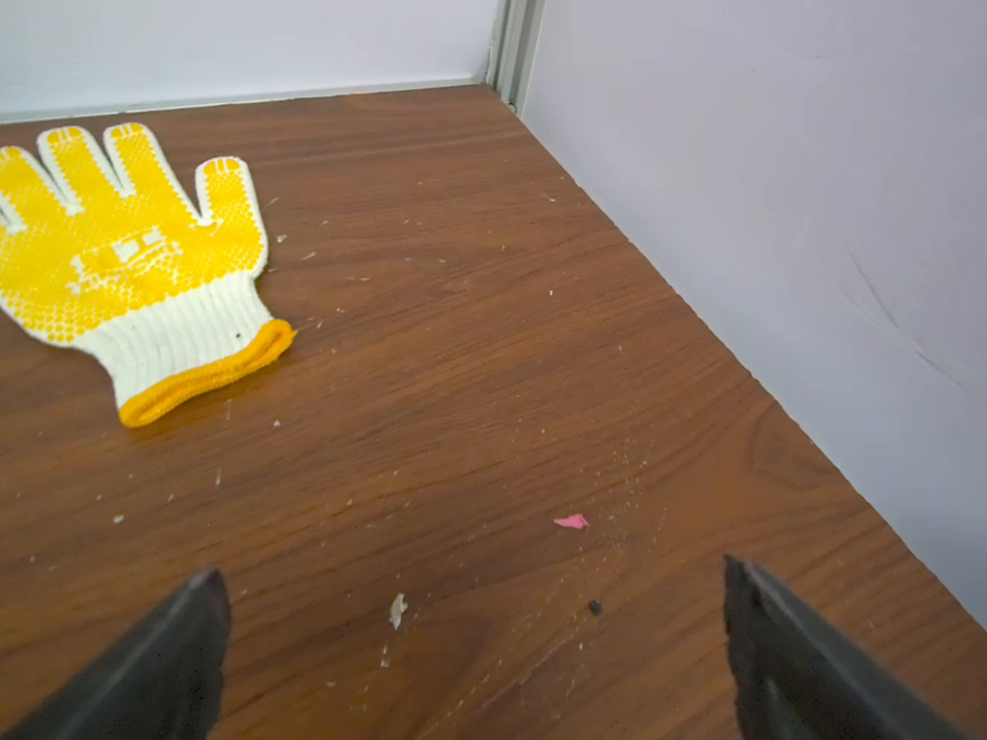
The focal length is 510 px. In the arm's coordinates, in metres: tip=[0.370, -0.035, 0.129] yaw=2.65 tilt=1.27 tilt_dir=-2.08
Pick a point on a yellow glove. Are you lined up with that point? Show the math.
Yellow glove: pixel (116, 249)
Spot straight below the gripper: (437, 720)
Offset right in the picture ≈ -0.184 m
Offset up in the picture ≈ 0.184 m
Picture right, in the arm's axes = (cos(yaw), sin(yaw)) = (cos(2.65), sin(2.65)) = (-0.882, 0.472)
Picture up, in the arm's axes = (-sin(yaw), cos(yaw)) = (-0.472, -0.882)
Move = offset right × picture right + offset up × picture up = -0.184 × (-0.882, 0.472) + 0.184 × (-0.472, -0.882) = (0.075, -0.249) m
New position = tip + move = (0.370, -0.035) + (0.075, -0.249) = (0.445, -0.284) m
Distance to move = √(0.075² + (-0.249)²) = 0.260 m
Lined up (within 0.02 m)? 0.260 ≥ 0.02, so no
